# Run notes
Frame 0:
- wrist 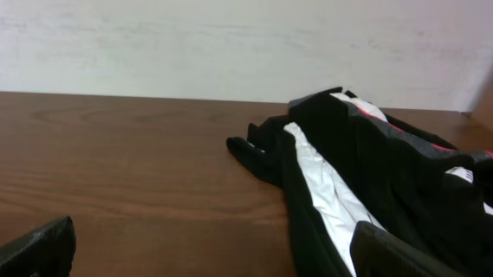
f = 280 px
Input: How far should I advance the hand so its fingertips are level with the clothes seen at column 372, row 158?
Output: 10.5 in in the pointing direction.
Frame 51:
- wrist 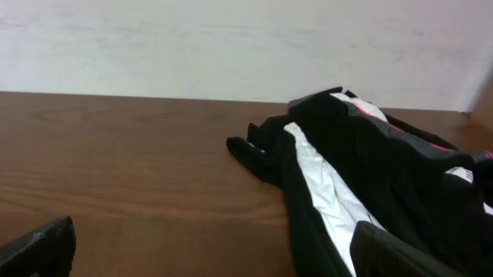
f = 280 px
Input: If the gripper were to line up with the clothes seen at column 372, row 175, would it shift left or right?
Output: That's right.
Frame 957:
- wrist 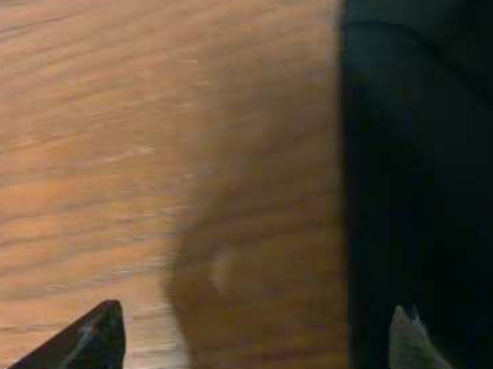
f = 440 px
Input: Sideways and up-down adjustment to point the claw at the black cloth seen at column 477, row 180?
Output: 2.0 in to the right and 1.1 in up.
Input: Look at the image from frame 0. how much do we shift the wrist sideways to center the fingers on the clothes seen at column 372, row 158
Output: About 8.5 in to the right.
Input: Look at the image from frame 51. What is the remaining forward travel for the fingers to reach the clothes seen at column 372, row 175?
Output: About 9.3 in along the axis.
